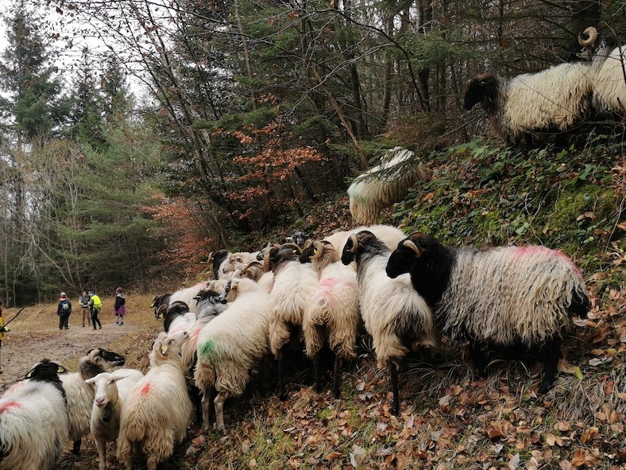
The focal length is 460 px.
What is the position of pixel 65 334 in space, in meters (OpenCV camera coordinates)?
(-10.14, 4.09, 18.91)

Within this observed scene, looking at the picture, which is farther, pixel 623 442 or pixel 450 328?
pixel 450 328

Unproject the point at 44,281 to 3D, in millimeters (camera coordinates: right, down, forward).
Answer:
(-18636, 3248, 32312)

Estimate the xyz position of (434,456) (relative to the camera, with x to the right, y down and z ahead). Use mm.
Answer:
(1090, 1981, 3979)

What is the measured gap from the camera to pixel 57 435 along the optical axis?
5.66m

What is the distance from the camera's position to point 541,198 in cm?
640

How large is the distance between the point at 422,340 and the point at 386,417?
0.93 meters

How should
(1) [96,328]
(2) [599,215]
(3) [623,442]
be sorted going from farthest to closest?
(1) [96,328], (2) [599,215], (3) [623,442]

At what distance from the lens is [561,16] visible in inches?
319

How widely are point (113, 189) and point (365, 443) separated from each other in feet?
86.2

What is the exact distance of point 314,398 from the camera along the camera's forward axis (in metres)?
5.78

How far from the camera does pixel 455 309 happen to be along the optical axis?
4.62m

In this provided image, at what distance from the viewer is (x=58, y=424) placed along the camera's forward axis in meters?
5.71

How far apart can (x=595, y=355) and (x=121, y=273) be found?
106 ft

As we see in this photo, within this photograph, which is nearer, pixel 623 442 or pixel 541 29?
pixel 623 442

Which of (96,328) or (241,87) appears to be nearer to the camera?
(241,87)

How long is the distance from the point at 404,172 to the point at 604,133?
3.27m

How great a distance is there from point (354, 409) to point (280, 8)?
31.6ft

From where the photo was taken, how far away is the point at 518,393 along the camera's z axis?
4230 millimetres

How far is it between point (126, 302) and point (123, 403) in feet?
74.8

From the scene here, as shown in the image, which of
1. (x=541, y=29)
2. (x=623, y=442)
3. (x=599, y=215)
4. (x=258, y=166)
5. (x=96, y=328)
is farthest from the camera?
(x=96, y=328)

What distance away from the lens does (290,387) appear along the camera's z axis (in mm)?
6372

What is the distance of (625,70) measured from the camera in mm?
6119
